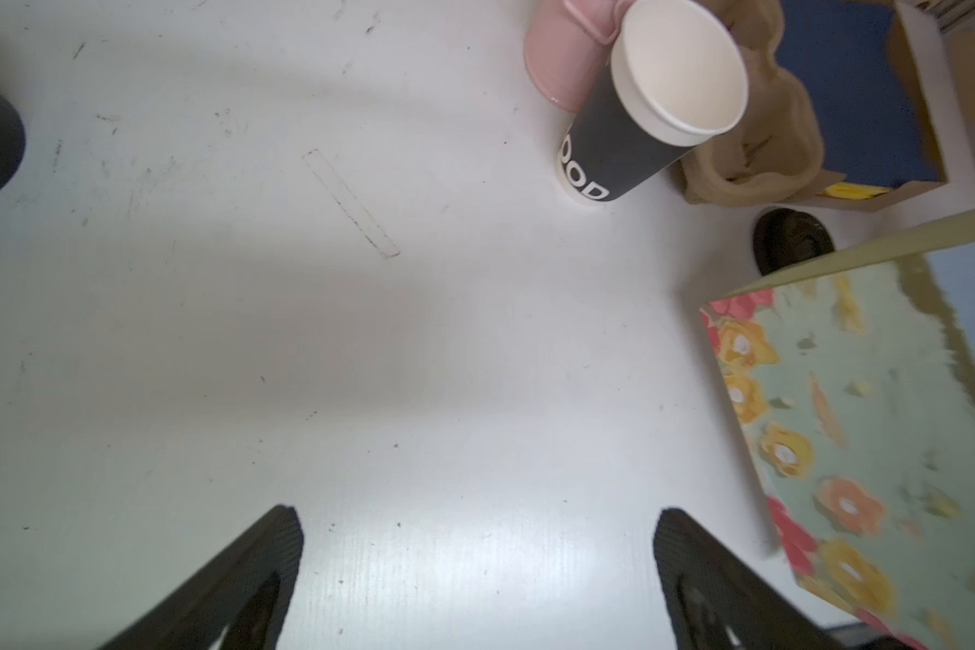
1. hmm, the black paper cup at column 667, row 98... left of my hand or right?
right
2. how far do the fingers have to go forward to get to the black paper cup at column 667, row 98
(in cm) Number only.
17.2
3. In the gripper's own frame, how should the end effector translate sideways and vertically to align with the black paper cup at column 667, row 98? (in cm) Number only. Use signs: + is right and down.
[10.8, -10.1]
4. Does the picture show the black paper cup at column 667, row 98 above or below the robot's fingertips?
above
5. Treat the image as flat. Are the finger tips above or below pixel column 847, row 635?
above
